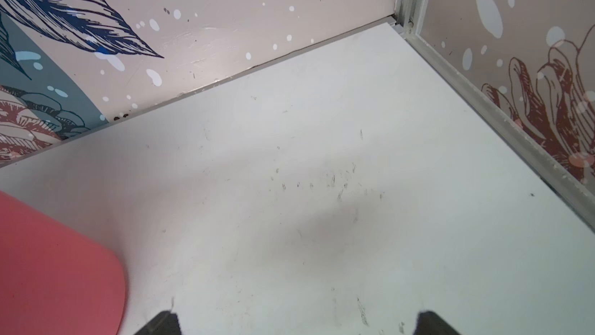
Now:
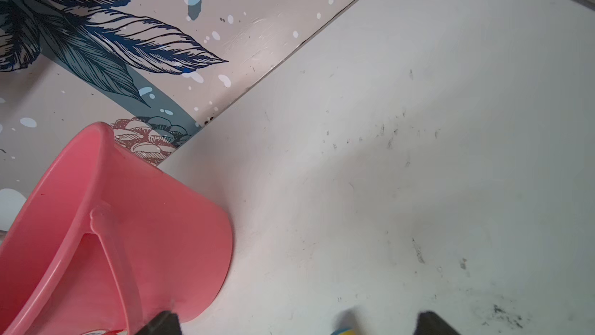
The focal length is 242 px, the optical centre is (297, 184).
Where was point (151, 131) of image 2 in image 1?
[24, 110]
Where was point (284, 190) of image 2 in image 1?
[221, 226]
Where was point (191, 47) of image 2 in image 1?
[116, 26]
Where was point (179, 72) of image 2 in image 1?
[91, 49]
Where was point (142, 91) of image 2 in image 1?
[23, 56]
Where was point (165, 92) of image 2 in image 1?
[62, 66]
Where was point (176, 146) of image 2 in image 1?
[62, 138]
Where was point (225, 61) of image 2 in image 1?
[160, 56]
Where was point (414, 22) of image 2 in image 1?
[364, 87]
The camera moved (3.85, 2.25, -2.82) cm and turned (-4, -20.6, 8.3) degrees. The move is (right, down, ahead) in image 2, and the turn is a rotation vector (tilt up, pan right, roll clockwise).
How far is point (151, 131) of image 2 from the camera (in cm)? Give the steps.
Same point in image 1: (24, 110)
Lens distortion: small
Corrected for the turn = (24, 110) rotated by (4, 20.6, -8.3) degrees = (160, 138)
Shift in x = 160 - 151 = 9 px, too small to triangulate
Depth: about 55.1 cm
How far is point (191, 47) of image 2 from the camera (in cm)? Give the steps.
Same point in image 1: (116, 26)
Lens distortion: small, but non-square pixels can throw off triangulation
Depth: about 45.1 cm
